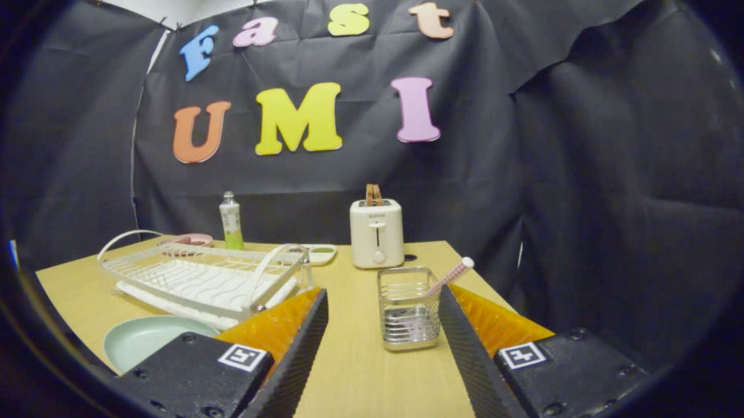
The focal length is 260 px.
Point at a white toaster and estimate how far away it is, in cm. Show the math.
Pixel: (375, 221)
Opposite edges: (351, 235), (402, 232)
Size in the image = √((402 - 351)² + (235 - 232)²) = 51 px
True size ≈ 11.0 cm
Depth = focal length × true size / size in the image = 260 × 11.0 / 51 = 56.1 cm
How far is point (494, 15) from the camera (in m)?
0.798
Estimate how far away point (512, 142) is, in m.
0.875
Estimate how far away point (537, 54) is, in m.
0.620
